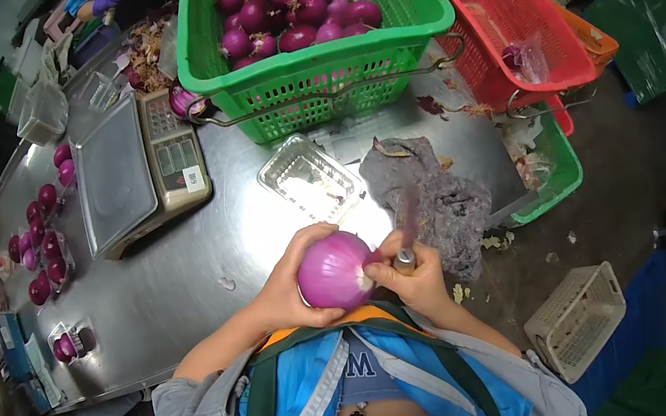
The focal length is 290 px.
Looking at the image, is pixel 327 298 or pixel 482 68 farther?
pixel 482 68

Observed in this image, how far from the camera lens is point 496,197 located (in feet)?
1.977

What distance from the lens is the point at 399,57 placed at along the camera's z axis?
43.9 centimetres

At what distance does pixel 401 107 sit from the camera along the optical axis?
637 millimetres

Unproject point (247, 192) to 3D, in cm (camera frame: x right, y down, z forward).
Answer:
(-18.7, -3.5, 61.9)

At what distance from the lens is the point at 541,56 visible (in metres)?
0.758

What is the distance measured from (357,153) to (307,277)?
38.9 centimetres

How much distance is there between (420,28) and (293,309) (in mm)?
397

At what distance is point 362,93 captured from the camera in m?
0.528

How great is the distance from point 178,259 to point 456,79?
807 millimetres

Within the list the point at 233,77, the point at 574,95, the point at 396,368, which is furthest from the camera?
the point at 574,95

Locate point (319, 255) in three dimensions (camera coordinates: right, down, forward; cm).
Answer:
(-1.4, 4.8, 29.6)

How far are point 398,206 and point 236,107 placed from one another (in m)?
0.342

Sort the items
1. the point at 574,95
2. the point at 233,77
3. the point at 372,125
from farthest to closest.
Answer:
the point at 574,95 > the point at 372,125 > the point at 233,77

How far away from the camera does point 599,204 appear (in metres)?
1.543

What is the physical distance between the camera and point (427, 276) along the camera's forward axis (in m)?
0.276

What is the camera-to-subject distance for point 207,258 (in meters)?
0.602

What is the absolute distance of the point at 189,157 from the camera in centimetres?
60.8

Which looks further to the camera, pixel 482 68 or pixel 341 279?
pixel 482 68

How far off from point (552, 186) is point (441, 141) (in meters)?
0.675

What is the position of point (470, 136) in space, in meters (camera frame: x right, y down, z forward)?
(0.322, -0.178, 0.627)

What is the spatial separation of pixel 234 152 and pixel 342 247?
1.487ft

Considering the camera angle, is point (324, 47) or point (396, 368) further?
point (324, 47)
